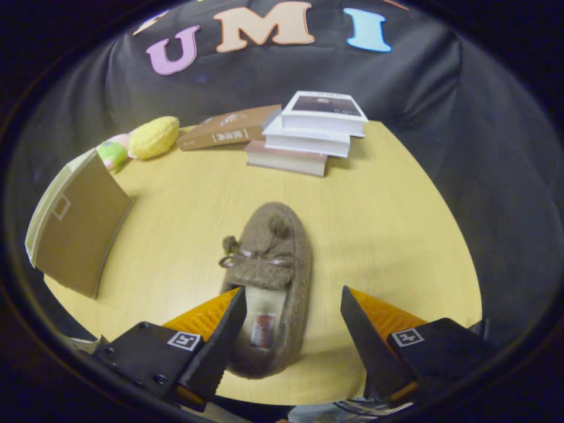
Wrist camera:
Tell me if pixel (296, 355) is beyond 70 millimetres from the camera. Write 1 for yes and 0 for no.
1
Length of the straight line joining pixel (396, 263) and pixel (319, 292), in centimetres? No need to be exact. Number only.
11
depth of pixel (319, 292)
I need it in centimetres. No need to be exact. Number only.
20
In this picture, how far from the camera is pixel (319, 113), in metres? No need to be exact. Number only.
0.33
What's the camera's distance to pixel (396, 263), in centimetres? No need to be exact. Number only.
22
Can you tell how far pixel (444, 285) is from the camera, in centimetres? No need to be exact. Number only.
18
